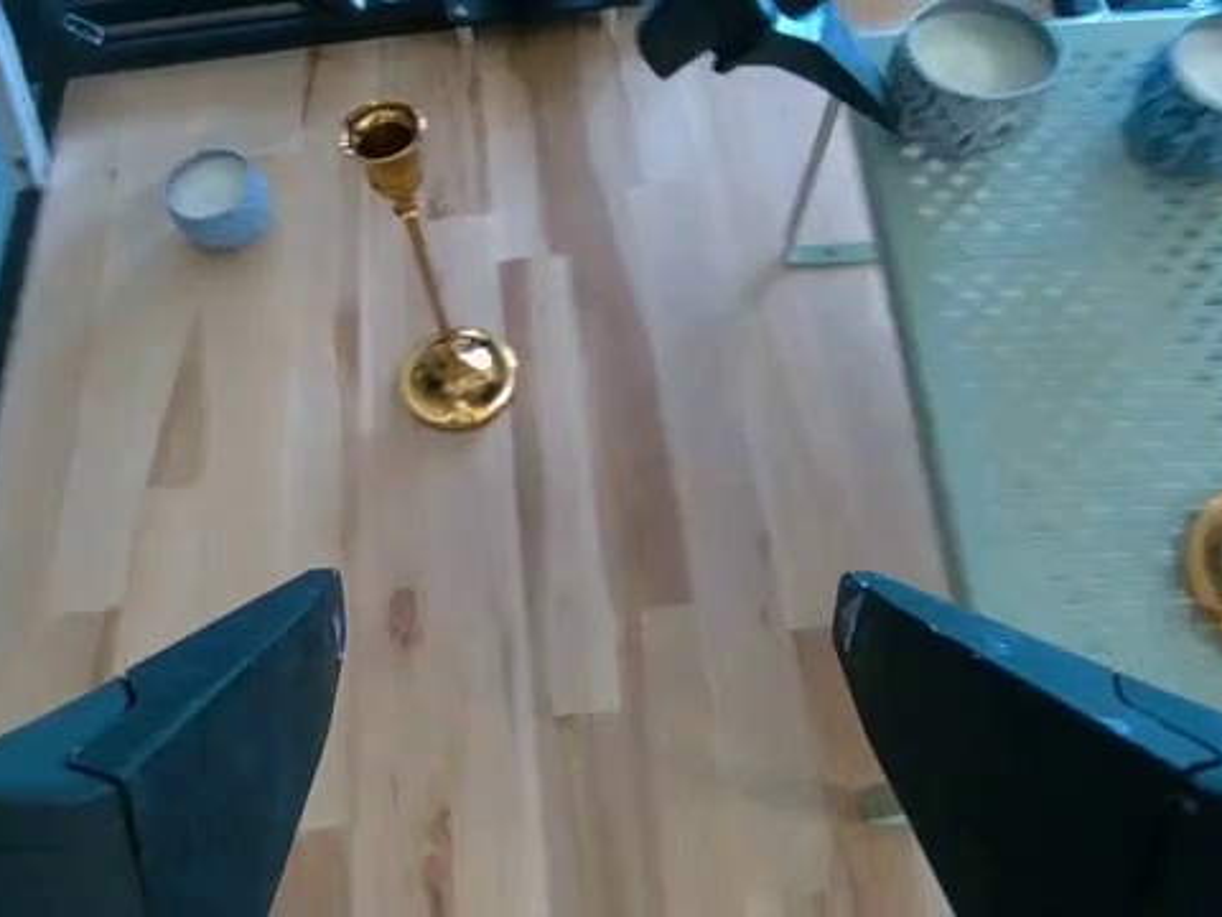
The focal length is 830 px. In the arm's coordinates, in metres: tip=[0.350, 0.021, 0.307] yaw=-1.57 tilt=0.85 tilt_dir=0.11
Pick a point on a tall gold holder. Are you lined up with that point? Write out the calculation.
Tall gold holder: at (456, 380)
Where the gripper would land, going straight down: (631, 807)
Gap right in the picture ≈ -0.087 m
Gap up in the picture ≈ 0.228 m
Picture right, in the arm's axes = (cos(yaw), sin(yaw)) = (cos(-1.57), sin(-1.57)) = (0.001, -1.000)
Picture up, in the arm's axes = (-sin(yaw), cos(yaw)) = (1.000, 0.001)
Move = gap right · picture right + gap up · picture up = -0.087 · (0.001, -1.000) + 0.228 · (1.000, 0.001) = (0.228, 0.087) m
Goal = tip + move = (0.350, 0.021) + (0.228, 0.087) = (0.578, 0.108) m
Distance to move = √(0.228² + 0.087²) = 0.244 m
Lined up (within 0.02 m)? 0.244 ≥ 0.02, so no
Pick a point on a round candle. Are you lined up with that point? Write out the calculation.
Round candle: at (978, 52)
Where the gripper would land, going straight down: (631, 807)
Gap right in the picture ≈ 0.153 m
Gap up in the picture ≈ 0.258 m
Picture right, in the arm's axes = (cos(yaw), sin(yaw)) = (cos(-1.57), sin(-1.57)) = (0.001, -1.000)
Picture up, in the arm's axes = (-sin(yaw), cos(yaw)) = (1.000, 0.001)
Move = gap right · picture right + gap up · picture up = 0.153 · (0.001, -1.000) + 0.258 · (1.000, 0.001) = (0.258, -0.153) m
Goal = tip + move = (0.350, 0.021) + (0.258, -0.153) = (0.608, -0.132) m
Distance to move = √(0.258² + (-0.153)²) = 0.300 m
Lined up (within 0.02 m)? 0.300 ≥ 0.02, so no
